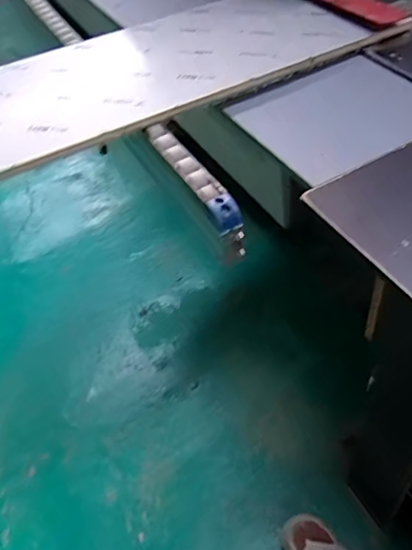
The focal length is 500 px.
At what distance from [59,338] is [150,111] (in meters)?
1.092

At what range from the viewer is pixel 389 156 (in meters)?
0.793

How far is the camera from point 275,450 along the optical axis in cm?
141.5

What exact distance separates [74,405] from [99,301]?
17.00 inches

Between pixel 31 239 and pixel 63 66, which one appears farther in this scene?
pixel 31 239

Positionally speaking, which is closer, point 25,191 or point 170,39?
point 170,39

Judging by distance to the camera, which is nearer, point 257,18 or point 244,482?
point 257,18

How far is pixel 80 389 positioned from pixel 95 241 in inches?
27.16

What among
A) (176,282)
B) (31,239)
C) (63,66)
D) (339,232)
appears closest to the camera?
(339,232)

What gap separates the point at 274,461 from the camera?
4.586ft

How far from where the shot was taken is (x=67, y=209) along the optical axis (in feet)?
7.206

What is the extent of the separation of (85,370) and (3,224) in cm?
87.8

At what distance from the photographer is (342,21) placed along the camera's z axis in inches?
41.89

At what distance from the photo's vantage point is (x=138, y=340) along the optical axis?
171.3 cm

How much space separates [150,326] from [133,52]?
95.3 cm

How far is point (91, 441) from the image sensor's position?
1.460m

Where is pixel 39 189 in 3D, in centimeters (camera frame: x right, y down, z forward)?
(-73.5, -38.3, 225.5)

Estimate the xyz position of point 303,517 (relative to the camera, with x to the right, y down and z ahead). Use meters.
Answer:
(0.237, 0.583, 1.227)

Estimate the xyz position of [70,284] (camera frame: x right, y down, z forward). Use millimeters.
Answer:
(-520, 33, 1971)

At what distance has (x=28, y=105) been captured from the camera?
969mm

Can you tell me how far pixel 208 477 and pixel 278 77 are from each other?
40.78 inches

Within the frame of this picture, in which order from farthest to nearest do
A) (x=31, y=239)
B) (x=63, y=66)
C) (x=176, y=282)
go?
(x=31, y=239) > (x=176, y=282) > (x=63, y=66)

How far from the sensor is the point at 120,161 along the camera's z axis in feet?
7.472
